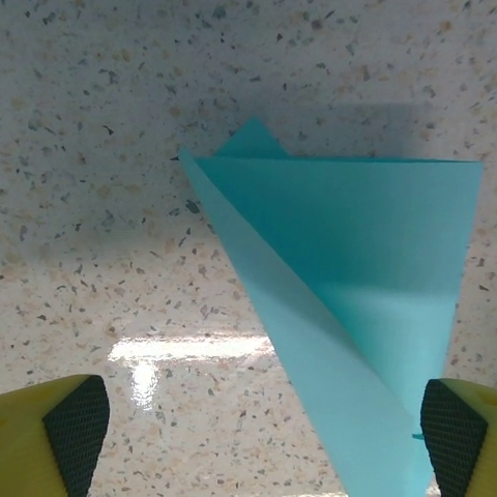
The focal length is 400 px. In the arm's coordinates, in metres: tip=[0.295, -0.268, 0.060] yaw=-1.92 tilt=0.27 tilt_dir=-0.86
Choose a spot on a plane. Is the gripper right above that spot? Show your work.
Plane: at (362, 269)
Where the gripper would land: (246, 311)
Error right in the picture ≈ 0.035 m
Error up in the picture ≈ 0.019 m
Picture right, in the arm's axes = (cos(yaw), sin(yaw)) = (cos(-1.92), sin(-1.92)) = (-0.342, -0.940)
Picture up, in the arm's axes = (-sin(yaw), cos(yaw)) = (0.940, -0.342)
Move = error right * picture right + error up * picture up = 0.035 * (-0.342, -0.940) + 0.019 * (0.940, -0.342) = (0.006, -0.039) m
New position = tip + move = (0.295, -0.268) + (0.006, -0.039) = (0.301, -0.307) m
Distance to move = sqrt(0.006^2 + (-0.039)^2) = 0.039 m
Lined up (within 0.02 m)? 0.039 >= 0.02, so no
